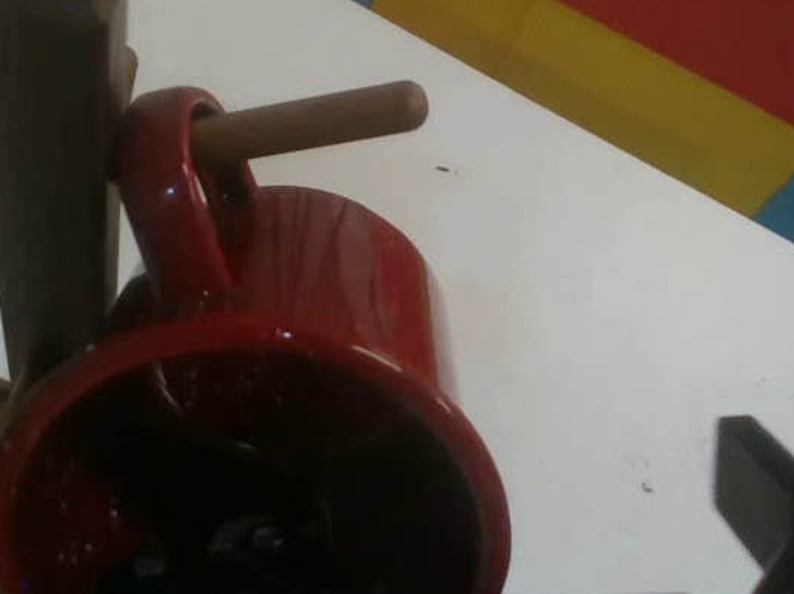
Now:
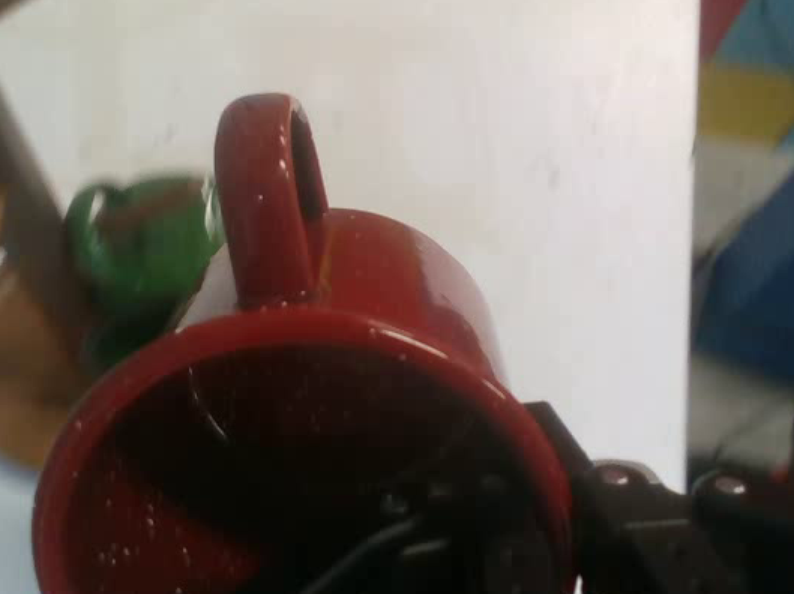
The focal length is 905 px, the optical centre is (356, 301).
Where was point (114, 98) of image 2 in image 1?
hidden
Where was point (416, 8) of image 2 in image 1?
[536, 260]
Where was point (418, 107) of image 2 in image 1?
[512, 367]
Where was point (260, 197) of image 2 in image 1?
moved
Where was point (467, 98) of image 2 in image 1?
[567, 375]
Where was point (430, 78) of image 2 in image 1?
[532, 340]
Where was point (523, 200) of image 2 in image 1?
[603, 515]
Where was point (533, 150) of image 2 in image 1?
[626, 460]
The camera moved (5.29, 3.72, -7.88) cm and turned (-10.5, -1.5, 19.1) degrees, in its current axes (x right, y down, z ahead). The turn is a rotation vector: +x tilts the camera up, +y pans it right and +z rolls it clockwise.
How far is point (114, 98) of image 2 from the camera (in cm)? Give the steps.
Same point in image 1: hidden, so can't triangulate
Estimated depth ≈ 56.6 cm
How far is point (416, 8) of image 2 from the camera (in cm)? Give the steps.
Same point in image 1: (536, 260)
Lens distortion: small
With the camera's turn undone = (536, 260) rotated by (10.5, 1.5, -19.1) degrees = (514, 29)
Shift in x = 514 − 416 = 98 px
Pixels from centre = 514 − 356 = 158 px
Depth = (focal length × move right − pixels from centre × move ahead) ÷ shift = (905 × 5.29 − 158 × (-7.88)) ÷ 98 = (4787.45 − (-1245.04)) ÷ 98 = 6032.49 ÷ 98 = 61.6 cm
